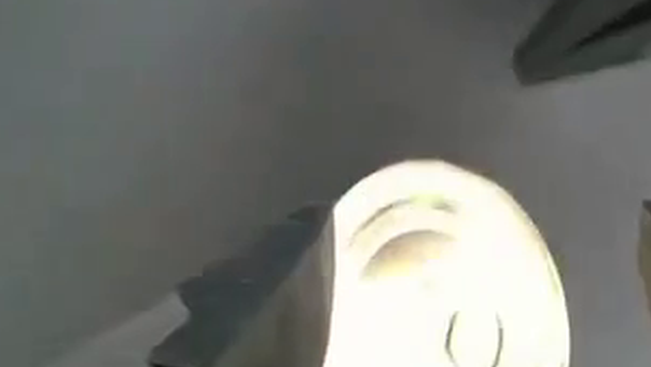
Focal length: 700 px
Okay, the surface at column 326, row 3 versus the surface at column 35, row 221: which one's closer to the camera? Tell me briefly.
That would be the surface at column 35, row 221.
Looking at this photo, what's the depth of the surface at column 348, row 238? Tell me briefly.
Looks like 17.7 centimeters.
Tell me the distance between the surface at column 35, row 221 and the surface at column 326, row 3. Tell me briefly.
I get 11.7 centimeters.
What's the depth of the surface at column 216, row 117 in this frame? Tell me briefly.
The camera is 21.4 centimeters from the surface at column 216, row 117.
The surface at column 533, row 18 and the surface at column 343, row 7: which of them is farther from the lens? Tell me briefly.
The farther one is the surface at column 533, row 18.
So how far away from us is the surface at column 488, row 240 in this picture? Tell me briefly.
Roughly 19.4 centimeters.
